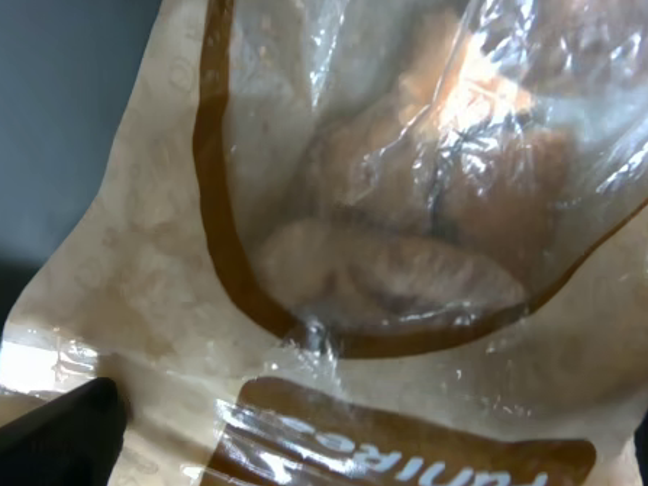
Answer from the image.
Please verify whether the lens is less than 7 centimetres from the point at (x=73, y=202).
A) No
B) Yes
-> A)
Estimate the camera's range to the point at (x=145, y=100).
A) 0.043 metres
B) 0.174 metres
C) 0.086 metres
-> C)
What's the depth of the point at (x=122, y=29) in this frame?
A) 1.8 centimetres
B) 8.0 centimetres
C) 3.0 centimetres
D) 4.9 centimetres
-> B)
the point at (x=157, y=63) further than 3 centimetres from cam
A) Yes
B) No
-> A)
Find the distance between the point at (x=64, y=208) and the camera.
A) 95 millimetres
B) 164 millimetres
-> A)
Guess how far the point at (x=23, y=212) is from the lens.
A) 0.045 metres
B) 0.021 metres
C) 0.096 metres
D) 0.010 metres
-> C)
